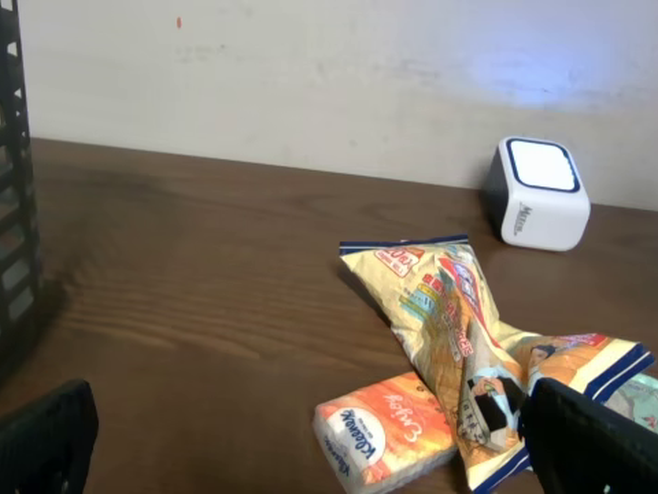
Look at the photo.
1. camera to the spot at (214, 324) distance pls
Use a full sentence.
The distance from the camera to the spot at (214, 324) is 13.2 in.
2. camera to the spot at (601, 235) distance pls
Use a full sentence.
The distance from the camera to the spot at (601, 235) is 21.7 in.
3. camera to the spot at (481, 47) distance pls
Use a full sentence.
The distance from the camera to the spot at (481, 47) is 20.7 in.
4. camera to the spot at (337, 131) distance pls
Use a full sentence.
The distance from the camera to the spot at (337, 131) is 22.9 in.
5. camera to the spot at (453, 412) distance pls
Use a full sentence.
The distance from the camera to the spot at (453, 412) is 10.3 in.
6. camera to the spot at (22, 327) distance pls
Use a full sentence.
The distance from the camera to the spot at (22, 327) is 10.9 in.
